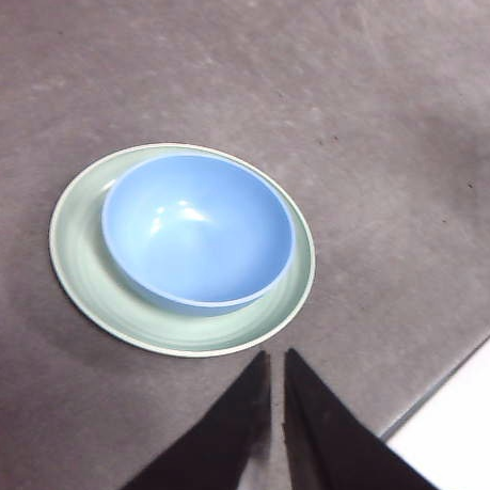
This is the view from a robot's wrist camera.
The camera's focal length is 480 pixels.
Q: Was the camera aimed too far left to have the green plate @ x=91, y=279 centred?
A: no
Q: Which way, left or right, is the correct direction to pan the camera to centre the green plate @ x=91, y=279?
A: left
